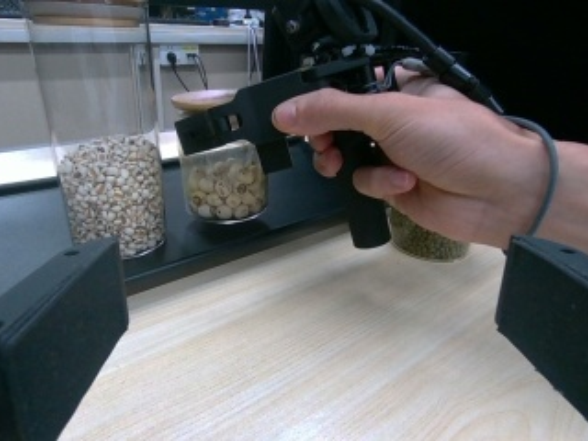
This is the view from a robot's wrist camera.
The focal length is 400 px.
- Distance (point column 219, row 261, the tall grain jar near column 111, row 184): 8.9 cm.
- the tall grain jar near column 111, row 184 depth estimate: 23.5 cm.
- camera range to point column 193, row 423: 16.7 cm.
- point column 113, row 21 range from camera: 20.3 cm.
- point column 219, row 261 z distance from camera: 28.1 cm.
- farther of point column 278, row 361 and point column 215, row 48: Point column 215, row 48.
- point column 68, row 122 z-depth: 21.6 cm.
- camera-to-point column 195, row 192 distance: 30.4 cm.
